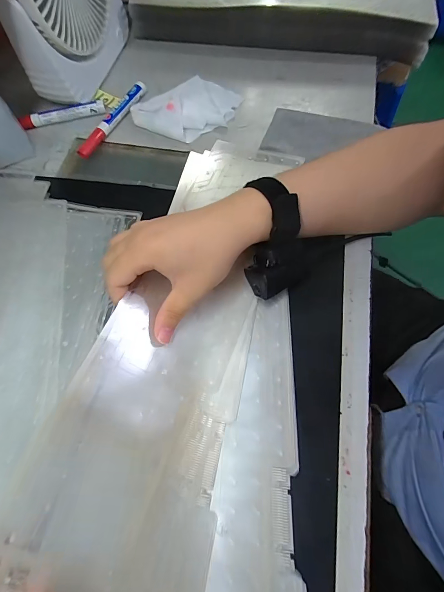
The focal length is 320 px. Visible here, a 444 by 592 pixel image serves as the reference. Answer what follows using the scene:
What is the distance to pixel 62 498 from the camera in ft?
0.726

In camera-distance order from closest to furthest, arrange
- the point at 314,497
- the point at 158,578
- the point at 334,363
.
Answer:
the point at 158,578 < the point at 314,497 < the point at 334,363

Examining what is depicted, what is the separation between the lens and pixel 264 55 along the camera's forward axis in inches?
18.40

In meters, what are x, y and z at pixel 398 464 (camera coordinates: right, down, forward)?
(0.211, 0.198, 0.408)

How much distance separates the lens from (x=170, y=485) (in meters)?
0.254

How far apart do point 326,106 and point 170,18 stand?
0.276m

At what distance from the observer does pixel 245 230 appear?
25.9 cm

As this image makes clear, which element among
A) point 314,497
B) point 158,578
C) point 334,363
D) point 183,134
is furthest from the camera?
point 183,134

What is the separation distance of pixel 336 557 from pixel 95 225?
36.9 cm

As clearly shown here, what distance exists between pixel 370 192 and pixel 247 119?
224 mm

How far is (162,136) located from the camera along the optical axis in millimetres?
408

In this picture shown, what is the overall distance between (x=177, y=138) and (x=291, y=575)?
0.450 metres

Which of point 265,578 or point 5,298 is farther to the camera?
point 5,298

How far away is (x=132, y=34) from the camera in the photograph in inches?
19.14

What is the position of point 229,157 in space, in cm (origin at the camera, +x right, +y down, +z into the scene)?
(0.9, -17.0, 37.5)

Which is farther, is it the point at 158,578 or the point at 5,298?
the point at 5,298

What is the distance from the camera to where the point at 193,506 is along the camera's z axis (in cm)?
25.5

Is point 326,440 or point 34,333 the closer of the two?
point 326,440

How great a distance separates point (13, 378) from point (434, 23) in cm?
64.6

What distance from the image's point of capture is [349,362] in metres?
0.298

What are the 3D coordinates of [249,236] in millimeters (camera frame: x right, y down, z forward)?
(22, -51, 262)

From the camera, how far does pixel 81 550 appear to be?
0.722ft

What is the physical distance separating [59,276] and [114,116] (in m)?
0.235
